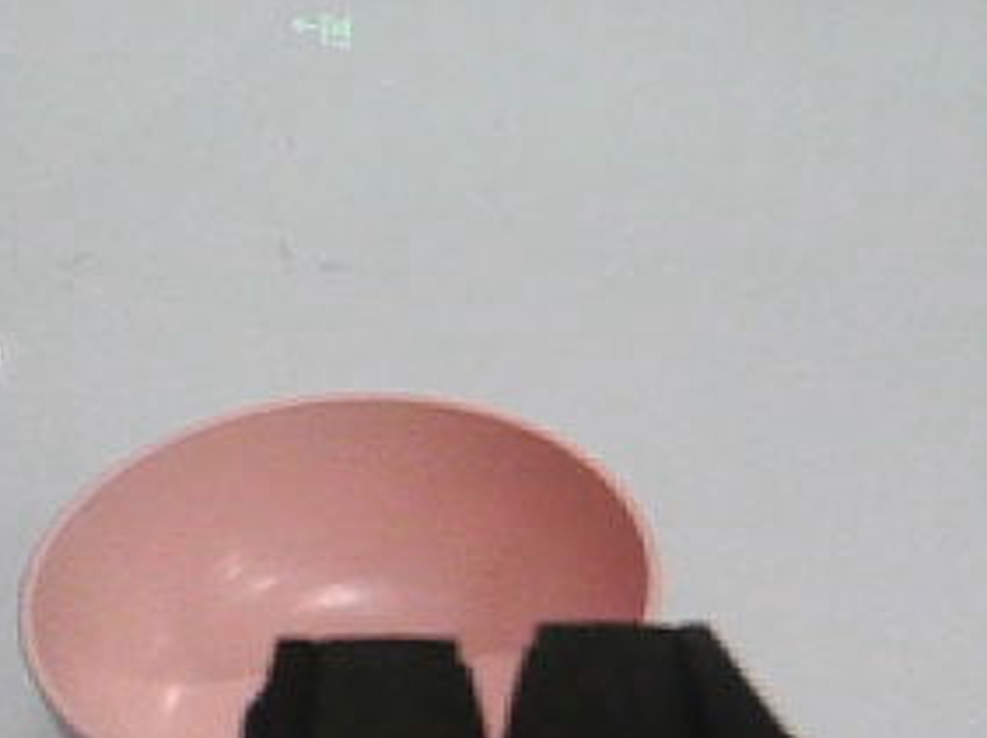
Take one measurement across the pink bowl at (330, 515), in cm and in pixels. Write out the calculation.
Real size: about 13.3 cm
Edge pixels: (38, 682), (625, 495)
Apparent size = sqrt((625 - 38)^2 + (682 - 495)^2) = 616 px
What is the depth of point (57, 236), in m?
0.629
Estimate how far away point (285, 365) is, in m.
0.549
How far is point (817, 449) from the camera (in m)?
0.506
